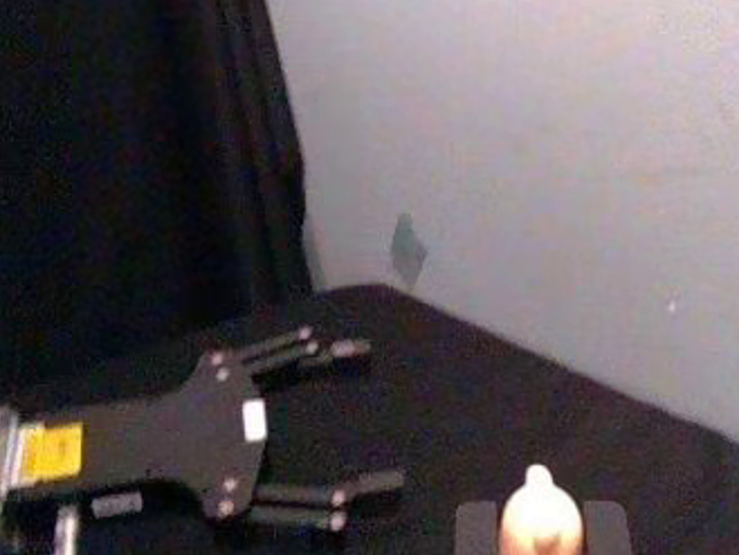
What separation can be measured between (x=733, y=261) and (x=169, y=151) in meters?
0.680

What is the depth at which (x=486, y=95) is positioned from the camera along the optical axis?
0.653 metres

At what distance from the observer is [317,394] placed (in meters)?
0.700

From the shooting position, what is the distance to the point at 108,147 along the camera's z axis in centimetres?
97.3

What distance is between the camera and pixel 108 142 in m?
0.972

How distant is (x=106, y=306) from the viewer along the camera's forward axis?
1.014 m

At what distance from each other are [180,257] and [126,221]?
7.2 cm

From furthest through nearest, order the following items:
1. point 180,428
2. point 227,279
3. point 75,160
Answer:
1. point 227,279
2. point 75,160
3. point 180,428

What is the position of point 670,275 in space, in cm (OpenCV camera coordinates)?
(18.9, -0.1, 53.8)

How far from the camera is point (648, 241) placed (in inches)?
21.57

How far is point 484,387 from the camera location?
653 millimetres

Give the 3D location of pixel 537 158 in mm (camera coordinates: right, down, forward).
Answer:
(121, -85, 621)

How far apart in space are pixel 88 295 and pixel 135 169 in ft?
0.474

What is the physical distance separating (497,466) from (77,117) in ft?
2.026

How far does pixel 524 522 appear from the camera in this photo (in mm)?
146

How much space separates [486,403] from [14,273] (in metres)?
0.560

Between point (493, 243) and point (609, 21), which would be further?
point (493, 243)

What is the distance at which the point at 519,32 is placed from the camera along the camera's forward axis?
59.7 centimetres

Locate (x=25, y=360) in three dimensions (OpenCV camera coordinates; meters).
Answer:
(-0.355, 0.086, 0.987)

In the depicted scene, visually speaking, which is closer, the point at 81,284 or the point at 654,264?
the point at 654,264

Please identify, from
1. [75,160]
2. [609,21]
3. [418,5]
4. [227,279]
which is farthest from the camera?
[227,279]

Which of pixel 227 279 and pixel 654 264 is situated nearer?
pixel 654 264

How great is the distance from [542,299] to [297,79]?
40.2 cm
